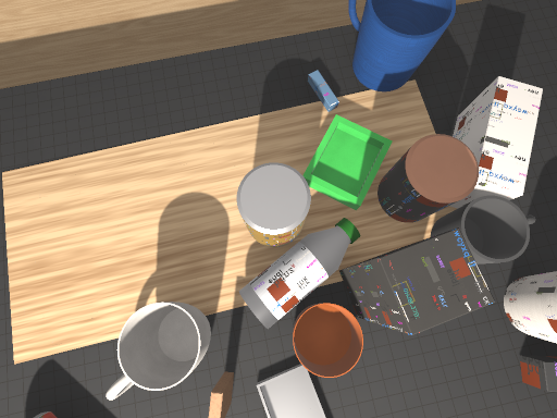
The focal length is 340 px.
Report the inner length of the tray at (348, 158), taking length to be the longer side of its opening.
approx. 8.1 centimeters

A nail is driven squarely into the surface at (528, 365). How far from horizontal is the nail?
approx. 0 degrees

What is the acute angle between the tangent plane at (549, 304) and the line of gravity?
approx. 2 degrees

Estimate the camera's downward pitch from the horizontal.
approx. 77 degrees

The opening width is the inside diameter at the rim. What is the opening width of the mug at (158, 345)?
approx. 7.5 centimeters

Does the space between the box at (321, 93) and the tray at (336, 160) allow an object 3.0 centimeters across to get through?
no

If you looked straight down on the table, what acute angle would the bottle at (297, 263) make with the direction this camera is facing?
approx. 51 degrees

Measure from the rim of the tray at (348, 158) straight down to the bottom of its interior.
approx. 1.7 centimeters

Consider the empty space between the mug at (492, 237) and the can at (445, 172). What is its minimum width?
approx. 1.1 centimeters

